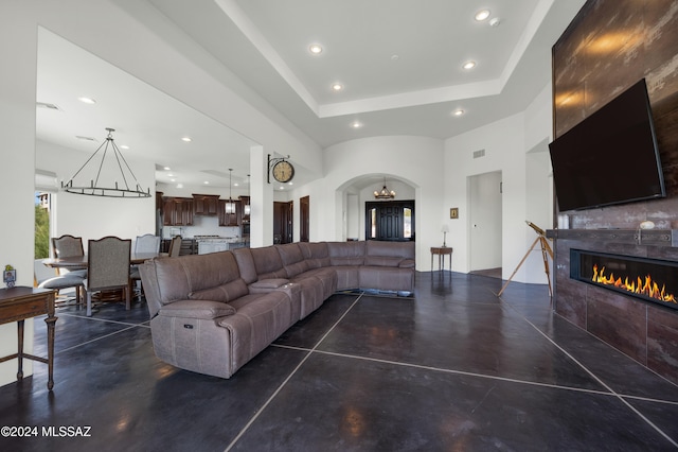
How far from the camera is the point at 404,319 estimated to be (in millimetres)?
3383

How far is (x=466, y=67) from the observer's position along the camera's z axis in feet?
14.5

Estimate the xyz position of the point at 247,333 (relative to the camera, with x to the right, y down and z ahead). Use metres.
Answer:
(-0.75, 0.88, 2.17)

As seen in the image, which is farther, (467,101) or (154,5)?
(467,101)

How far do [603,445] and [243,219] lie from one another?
33.1 ft

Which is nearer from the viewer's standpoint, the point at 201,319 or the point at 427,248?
the point at 201,319

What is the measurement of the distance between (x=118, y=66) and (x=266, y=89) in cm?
232

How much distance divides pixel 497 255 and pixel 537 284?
239 cm

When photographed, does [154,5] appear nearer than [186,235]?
Yes

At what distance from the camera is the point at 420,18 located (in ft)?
11.0

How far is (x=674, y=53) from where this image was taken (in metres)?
1.97

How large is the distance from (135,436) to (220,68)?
424 centimetres

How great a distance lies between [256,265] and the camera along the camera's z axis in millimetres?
3533

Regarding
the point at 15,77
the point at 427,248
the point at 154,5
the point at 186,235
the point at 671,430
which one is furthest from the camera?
the point at 186,235

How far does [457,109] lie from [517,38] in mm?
1747

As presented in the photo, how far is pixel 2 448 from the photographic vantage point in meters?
1.42

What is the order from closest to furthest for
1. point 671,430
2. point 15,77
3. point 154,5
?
point 671,430 → point 15,77 → point 154,5

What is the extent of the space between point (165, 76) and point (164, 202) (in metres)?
7.31

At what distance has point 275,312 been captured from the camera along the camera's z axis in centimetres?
262

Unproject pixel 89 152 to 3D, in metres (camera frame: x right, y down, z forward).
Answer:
(-5.13, -1.51, 5.44)

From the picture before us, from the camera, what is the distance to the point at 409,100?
530 centimetres

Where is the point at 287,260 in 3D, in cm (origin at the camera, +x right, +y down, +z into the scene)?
(-83, 55, 425)

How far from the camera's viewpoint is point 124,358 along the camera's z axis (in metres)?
2.41
